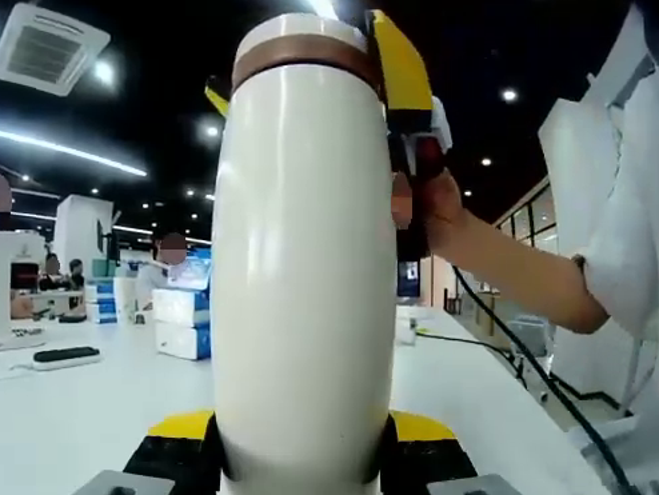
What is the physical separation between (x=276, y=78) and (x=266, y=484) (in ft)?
0.408

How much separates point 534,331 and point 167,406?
227.2 centimetres

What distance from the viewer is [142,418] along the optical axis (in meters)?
0.177

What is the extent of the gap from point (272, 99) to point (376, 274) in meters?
0.060

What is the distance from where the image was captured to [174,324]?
1.278 ft

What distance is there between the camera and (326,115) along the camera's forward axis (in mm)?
76

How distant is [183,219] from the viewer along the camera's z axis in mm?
5300

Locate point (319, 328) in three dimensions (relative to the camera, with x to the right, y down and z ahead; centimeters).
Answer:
(-0.2, 2.0, 6.7)

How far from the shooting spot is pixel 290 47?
78 mm

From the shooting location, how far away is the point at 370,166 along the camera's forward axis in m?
0.080

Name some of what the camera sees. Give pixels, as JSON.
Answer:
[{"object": "white table", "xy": [34, 419]}]

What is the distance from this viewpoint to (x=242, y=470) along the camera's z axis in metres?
0.064

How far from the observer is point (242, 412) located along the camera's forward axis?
6.7 centimetres

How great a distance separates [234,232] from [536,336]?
2.296m

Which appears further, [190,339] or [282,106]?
[190,339]

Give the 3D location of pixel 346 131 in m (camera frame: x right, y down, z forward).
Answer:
(0.005, -0.033, 0.077)

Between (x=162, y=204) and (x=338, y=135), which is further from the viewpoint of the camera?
(x=162, y=204)

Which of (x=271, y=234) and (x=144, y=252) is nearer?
(x=271, y=234)
